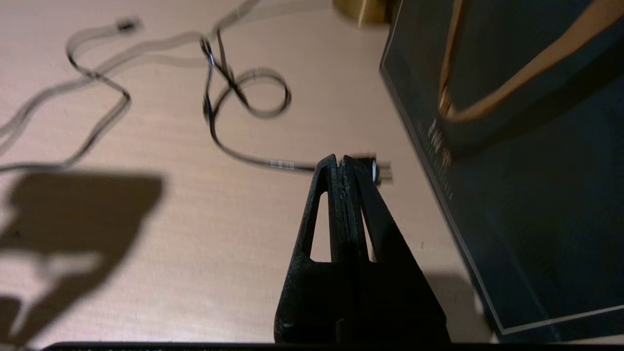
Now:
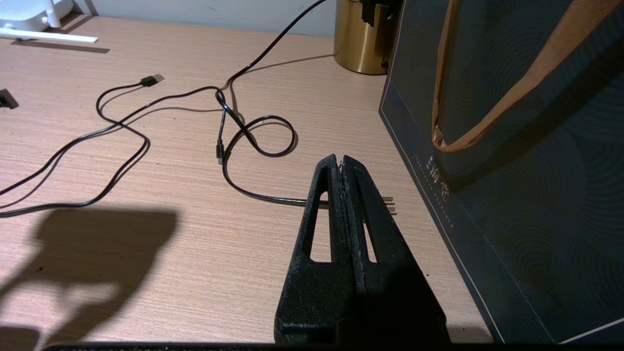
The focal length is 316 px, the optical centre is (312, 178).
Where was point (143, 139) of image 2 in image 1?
[121, 93]
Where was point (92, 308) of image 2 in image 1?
[76, 278]
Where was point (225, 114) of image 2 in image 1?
[212, 68]
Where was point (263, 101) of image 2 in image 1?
[254, 52]
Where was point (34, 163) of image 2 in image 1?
[1, 117]
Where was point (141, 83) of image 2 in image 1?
[117, 26]
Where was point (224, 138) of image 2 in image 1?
[212, 95]
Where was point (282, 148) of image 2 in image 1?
[275, 108]
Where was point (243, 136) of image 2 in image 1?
[232, 94]
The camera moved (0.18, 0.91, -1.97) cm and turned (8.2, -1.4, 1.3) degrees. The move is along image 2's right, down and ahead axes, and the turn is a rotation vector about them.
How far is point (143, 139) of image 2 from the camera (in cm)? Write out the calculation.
Match in image 1: (121, 93)
Lens distortion: small
With the camera's turn undone = (121, 93) rotated by (-8.2, 1.4, -1.3) degrees = (135, 145)
Disparity in x = 135 - 143 = -8 px, too small to triangulate
Estimated depth ~ 40.2 cm
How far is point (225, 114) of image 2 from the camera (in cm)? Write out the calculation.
Match in image 1: (212, 68)
Lens distortion: small
With the camera's turn undone = (212, 68) rotated by (-8.2, 1.4, -1.3) degrees = (222, 119)
Disparity in y = 119 - 114 = 5 px, too small to triangulate
Estimated depth ~ 44.1 cm
